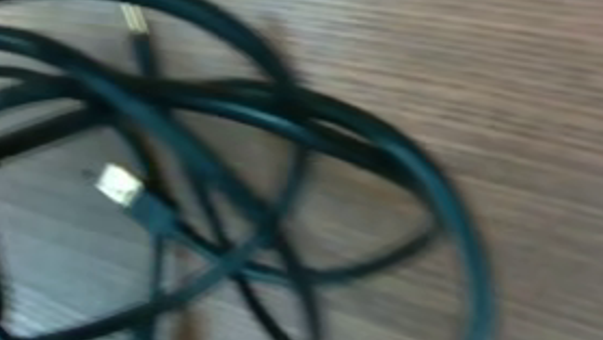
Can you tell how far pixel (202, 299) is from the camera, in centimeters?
30.7
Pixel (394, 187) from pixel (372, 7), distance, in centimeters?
6.8
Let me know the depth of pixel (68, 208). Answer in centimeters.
32.5
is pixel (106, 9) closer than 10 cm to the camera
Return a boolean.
false
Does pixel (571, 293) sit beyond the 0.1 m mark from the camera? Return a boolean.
true
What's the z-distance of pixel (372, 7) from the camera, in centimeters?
27.3
